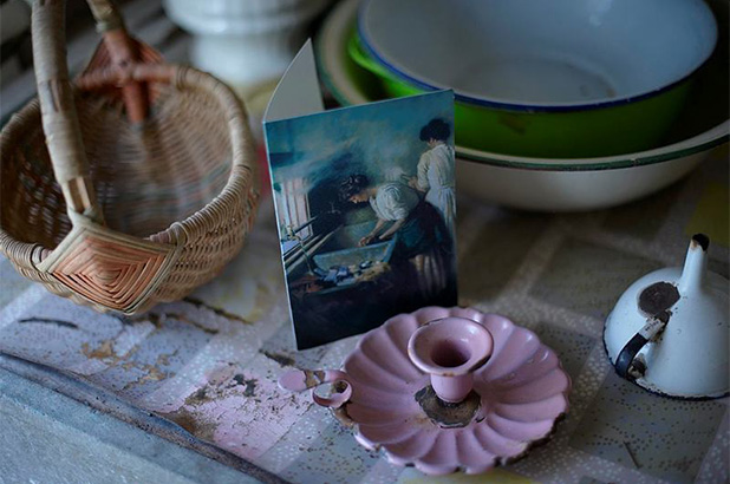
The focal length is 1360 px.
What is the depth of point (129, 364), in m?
0.892
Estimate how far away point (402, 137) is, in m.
0.844
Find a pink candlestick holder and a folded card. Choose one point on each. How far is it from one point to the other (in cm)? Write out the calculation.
Pink candlestick holder: at (444, 390), depth ≈ 81.2 cm
Folded card: at (360, 205), depth ≈ 85.6 cm
Difference across the image ≈ 12.2 cm
Depth difference = 85.6 − 81.2 = 4.4 cm
Straight-line distance = √(difference across the image² + depth difference²) = √(12.2² + 4.4²) = 13.0 cm
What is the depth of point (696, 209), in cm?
98.7
